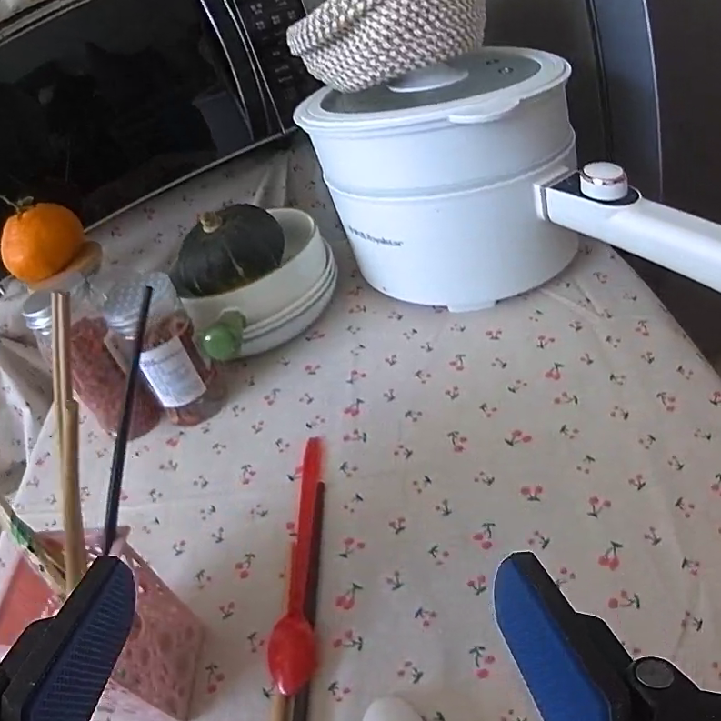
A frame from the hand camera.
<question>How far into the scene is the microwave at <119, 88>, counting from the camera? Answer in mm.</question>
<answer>491 millimeters</answer>
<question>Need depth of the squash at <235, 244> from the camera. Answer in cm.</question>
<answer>45.9 centimeters</answer>
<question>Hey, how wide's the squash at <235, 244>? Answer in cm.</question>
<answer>10.0 centimeters</answer>
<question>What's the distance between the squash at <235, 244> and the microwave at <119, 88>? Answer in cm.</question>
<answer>24.3 centimeters</answer>
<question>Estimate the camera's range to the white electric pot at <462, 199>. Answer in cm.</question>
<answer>37.1 centimeters</answer>
